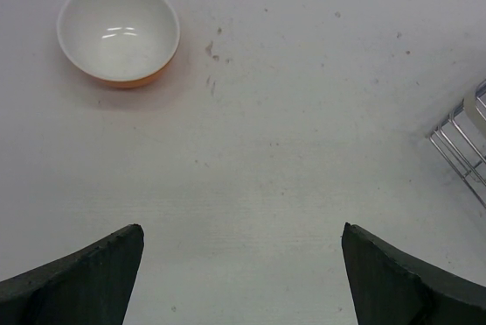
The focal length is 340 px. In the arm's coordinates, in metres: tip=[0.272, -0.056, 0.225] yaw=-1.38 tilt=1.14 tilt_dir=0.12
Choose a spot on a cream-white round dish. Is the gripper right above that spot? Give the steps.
Cream-white round dish: at (117, 27)
Where the gripper would land: (213, 274)
Gap right in the picture ≈ -0.119 m
Gap up in the picture ≈ 0.261 m
Picture right, in the arm's axes = (cos(yaw), sin(yaw)) = (cos(-1.38), sin(-1.38)) = (0.190, -0.982)
Picture up, in the arm's axes = (-sin(yaw), cos(yaw)) = (0.982, 0.190)
Move = gap right × picture right + gap up × picture up = -0.119 × (0.190, -0.982) + 0.261 × (0.982, 0.190) = (0.234, 0.166) m
Goal = tip + move = (0.272, -0.056) + (0.234, 0.166) = (0.506, 0.110) m
Length of the move = √(0.234² + 0.166²) = 0.287 m
Lined up (within 0.02 m)? 0.287 ≥ 0.02, so no
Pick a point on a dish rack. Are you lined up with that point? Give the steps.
Dish rack: at (478, 147)
Where the gripper would land: (213, 274)
Gap right in the picture ≈ 0.334 m
Gap up in the picture ≈ 0.165 m
Picture right, in the arm's axes = (cos(yaw), sin(yaw)) = (cos(-1.38), sin(-1.38)) = (0.190, -0.982)
Picture up, in the arm's axes = (-sin(yaw), cos(yaw)) = (0.982, 0.190)
Move = gap right × picture right + gap up × picture up = 0.334 × (0.190, -0.982) + 0.165 × (0.982, 0.190) = (0.225, -0.297) m
Goal = tip + move = (0.272, -0.056) + (0.225, -0.297) = (0.497, -0.353) m
Length of the move = √(0.225² + (-0.297)²) = 0.373 m
Lined up (within 0.02 m)? 0.373 ≥ 0.02, so no
